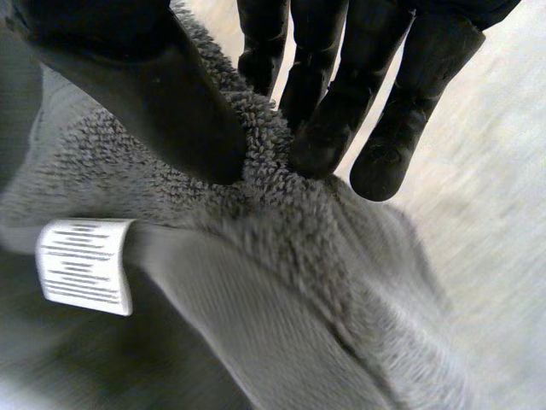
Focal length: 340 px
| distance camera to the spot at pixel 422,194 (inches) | 21.6 |
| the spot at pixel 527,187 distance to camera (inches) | 19.9 |
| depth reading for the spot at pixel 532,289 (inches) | 18.3 |
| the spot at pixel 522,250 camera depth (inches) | 19.1 |
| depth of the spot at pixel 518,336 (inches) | 17.8 |
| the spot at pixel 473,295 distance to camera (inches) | 19.0 |
